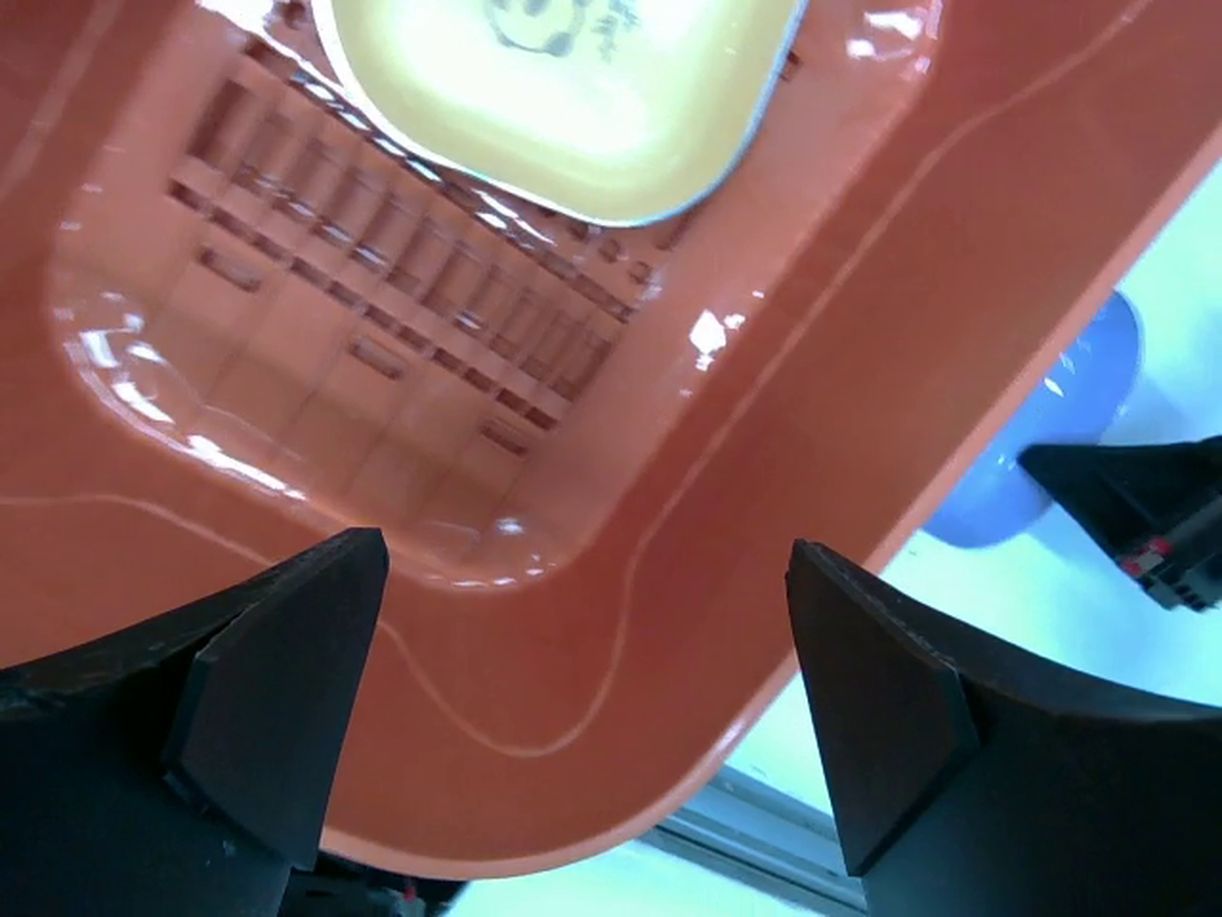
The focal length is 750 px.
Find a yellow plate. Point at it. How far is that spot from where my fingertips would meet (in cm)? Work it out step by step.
Where the fingertips would meet: at (580, 549), depth ≈ 14.9 cm
Yellow plate: at (573, 96), depth ≈ 26.5 cm
Forward = object depth − fingertip depth = 26.5 − 14.9 = 11.6 cm
Right of the fingertips ≈ -0.7 cm
Down from the fingertips ≈ -14.7 cm
Total distance = √(forward² + right² + down²) = √(11.6² + (-0.7)² + (-14.7)²) = 18.7 cm
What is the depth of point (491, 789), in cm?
24.7
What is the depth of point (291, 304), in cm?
29.4
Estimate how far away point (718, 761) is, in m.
0.227
